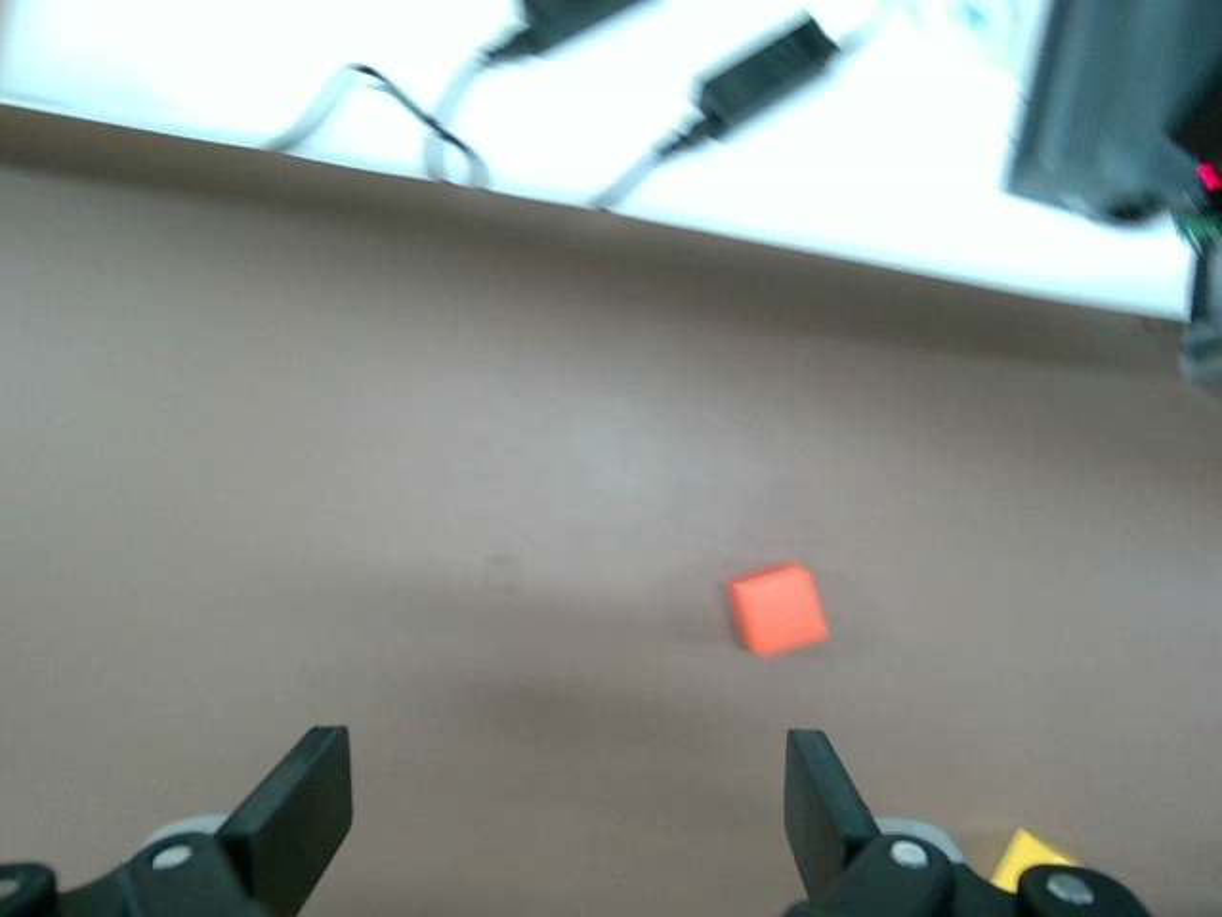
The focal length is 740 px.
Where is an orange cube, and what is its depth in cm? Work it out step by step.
Pixel: (778, 610)
Edge pixels: (734, 622), (818, 598)
Size in pixels = √((818 - 734)² + (622 - 598)²) = 87 px
Physical size ≈ 6.0 cm
Distance from the camera = focal length · physical size / size in pixels = 740 · 6.0 / 87 = 51.0 cm
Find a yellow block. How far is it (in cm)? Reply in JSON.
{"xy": [1028, 851], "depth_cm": 52.4}
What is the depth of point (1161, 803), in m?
0.55
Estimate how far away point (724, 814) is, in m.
0.54
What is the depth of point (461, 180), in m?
0.56
